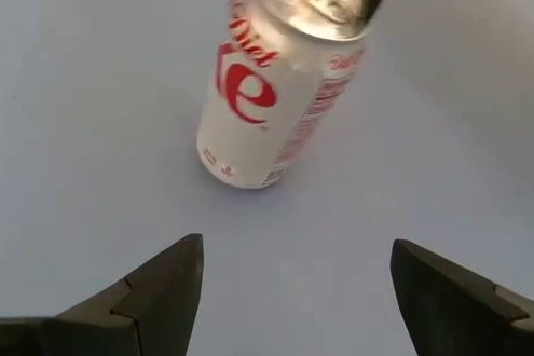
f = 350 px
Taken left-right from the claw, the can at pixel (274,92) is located 0.3 in left.
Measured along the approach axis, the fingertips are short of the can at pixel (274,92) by 2.4 in.
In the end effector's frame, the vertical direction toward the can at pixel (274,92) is up.
